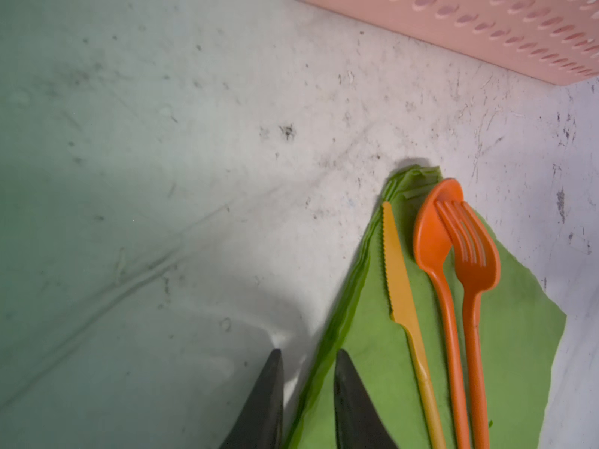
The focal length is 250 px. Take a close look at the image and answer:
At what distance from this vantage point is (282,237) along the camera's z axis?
10.1 centimetres

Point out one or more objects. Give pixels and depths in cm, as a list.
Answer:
- fork (471,249): 12.0 cm
- spoon (431,240): 12.1 cm
- knife (401,284): 11.9 cm

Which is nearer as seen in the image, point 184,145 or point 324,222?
point 184,145

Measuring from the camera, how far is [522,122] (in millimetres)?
183

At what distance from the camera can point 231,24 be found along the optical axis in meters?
0.093

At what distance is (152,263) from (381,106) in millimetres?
117

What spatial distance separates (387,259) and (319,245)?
34 millimetres

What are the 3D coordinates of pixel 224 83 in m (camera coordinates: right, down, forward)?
(-0.027, -0.048, 0.092)

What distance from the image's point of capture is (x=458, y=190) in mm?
121

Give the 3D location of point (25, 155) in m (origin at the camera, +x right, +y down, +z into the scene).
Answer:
(-0.073, -0.017, 0.071)

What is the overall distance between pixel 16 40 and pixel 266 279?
3.74 inches

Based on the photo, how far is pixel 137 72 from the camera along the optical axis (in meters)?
0.081

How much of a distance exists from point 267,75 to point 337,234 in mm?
67

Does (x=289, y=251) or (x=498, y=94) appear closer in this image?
(x=289, y=251)

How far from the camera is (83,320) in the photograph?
0.248ft

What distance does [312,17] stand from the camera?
10.7 cm

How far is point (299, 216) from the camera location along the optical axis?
4.10 inches
